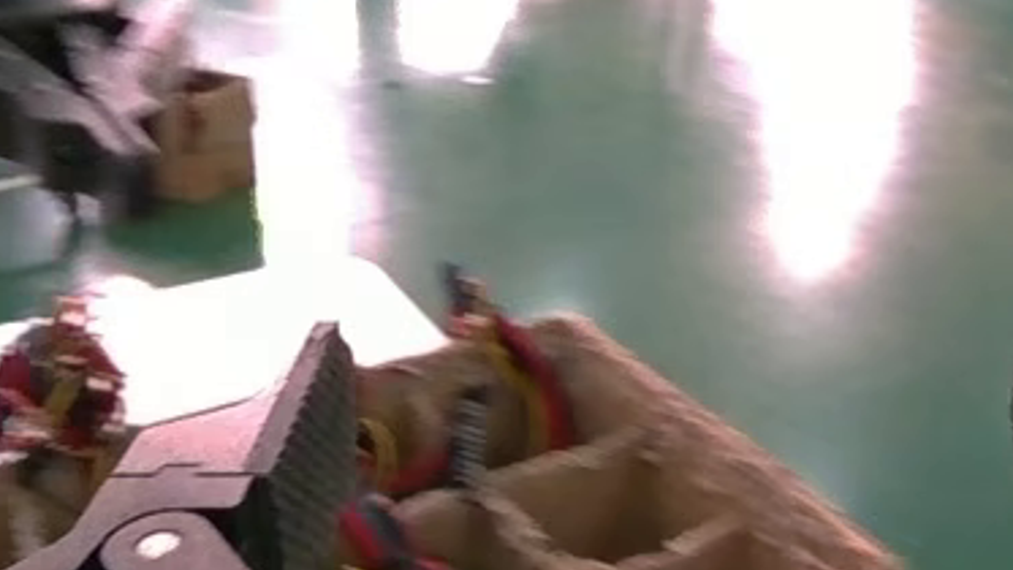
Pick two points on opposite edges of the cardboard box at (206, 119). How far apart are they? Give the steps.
True size ≈ 35.8 cm
Opposite edges: (206, 71), (206, 199)
Size in the image = 199 - 71 = 128 px
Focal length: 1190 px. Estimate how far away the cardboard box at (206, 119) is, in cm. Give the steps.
Distance from the camera = focal length * true size / size in the image = 1190 * 35.8 / 128 = 332.8 cm
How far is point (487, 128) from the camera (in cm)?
392.2
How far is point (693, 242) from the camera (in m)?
3.243
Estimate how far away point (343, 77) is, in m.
4.338
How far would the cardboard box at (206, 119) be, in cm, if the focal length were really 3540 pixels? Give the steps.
Distance from the camera = focal length * true size / size in the image = 3540 * 35.8 / 128 = 990.1 cm
